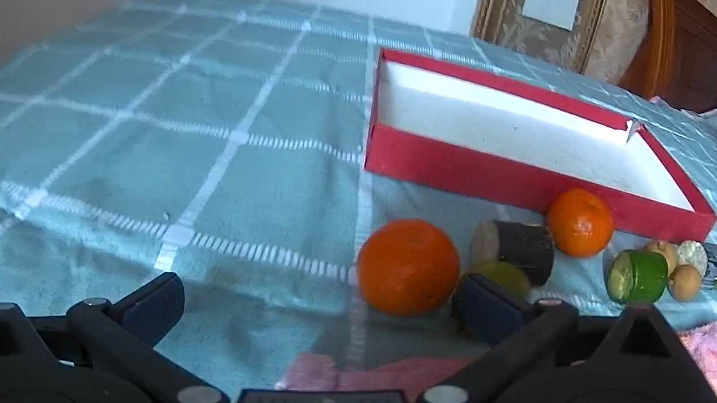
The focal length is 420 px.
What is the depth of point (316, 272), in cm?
18.9
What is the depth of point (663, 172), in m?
0.327
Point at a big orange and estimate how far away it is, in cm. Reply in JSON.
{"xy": [408, 266], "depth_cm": 15.9}
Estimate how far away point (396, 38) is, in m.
0.580
